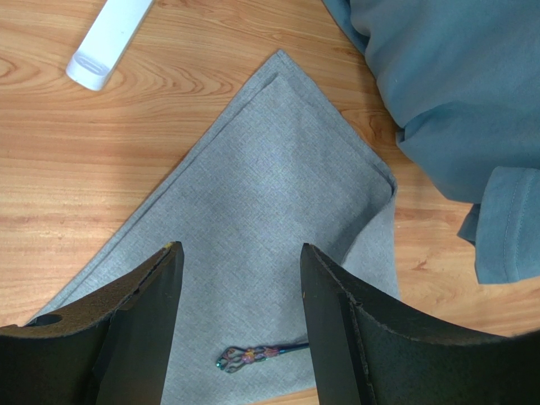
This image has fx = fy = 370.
**Can you tell me which is farther away, the slim fork located at (260, 355) or the grey-blue shirt located at (486, 101)? Format: JSON**
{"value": "slim fork"}

**At what distance from the camera does the spot at pixel (215, 339) appear, in centimeters? Format: JSON**
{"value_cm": 35.1}

**Depth of the spot at pixel (248, 193) minus depth of the spot at pixel (98, 382), in centimeters? Format: JSON**
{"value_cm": 30.2}

**Need depth of the spot at pixel (283, 54) from the camera. Give it in centimeters. Format: JSON**
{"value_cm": 37.5}

**Report the depth value at the napkin located at (275, 194). Give it in centimeters. Format: JSON**
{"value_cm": 37.5}

**Which is farther from the spot the photo was taken from, the spot at pixel (65, 100) or the spot at pixel (121, 322)? Format: JSON**
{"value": "spot at pixel (65, 100)"}

**Tell me if the spot at pixel (143, 188) is beyond 60 centimeters from the camera. Format: JSON**
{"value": false}

**How far is the grey-blue shirt located at (486, 101) located from the slim fork located at (260, 355), in centimeters? Format: JSON**
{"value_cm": 29.7}

